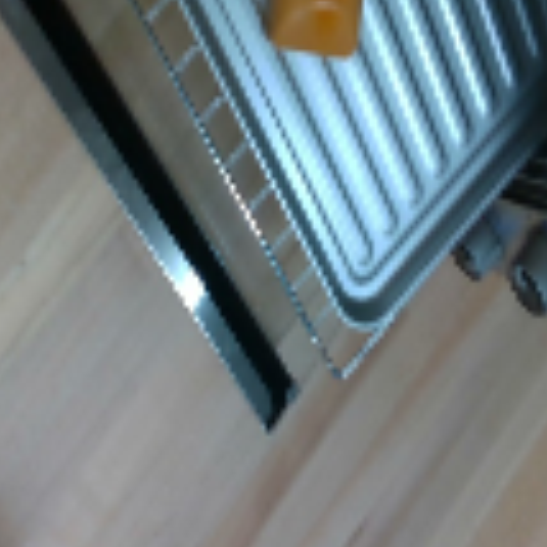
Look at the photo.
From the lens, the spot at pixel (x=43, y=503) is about 44.6 centimeters away.
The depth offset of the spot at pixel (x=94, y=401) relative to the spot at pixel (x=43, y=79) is 7.6 centimeters.
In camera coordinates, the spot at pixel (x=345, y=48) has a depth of 34.4 centimeters.
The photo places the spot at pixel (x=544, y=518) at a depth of 60.1 centimeters.
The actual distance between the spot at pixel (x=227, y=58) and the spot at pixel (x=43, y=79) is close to 10.7 centimeters.
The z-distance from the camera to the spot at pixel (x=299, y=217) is 37.2 centimeters.
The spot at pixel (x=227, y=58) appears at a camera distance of 35.6 centimeters.
